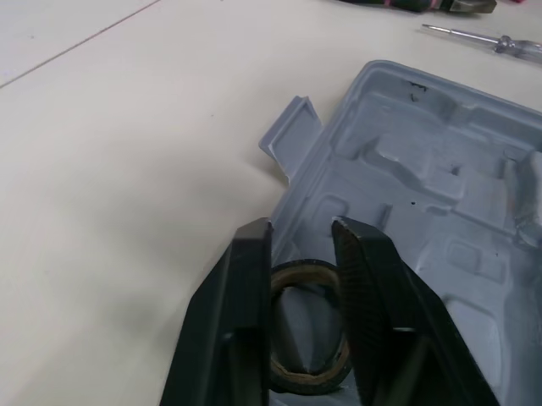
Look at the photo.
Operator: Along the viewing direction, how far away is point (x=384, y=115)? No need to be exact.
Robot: roughly 195mm
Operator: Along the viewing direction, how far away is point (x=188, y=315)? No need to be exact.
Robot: roughly 65mm
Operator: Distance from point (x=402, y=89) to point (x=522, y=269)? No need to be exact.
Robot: roughly 119mm
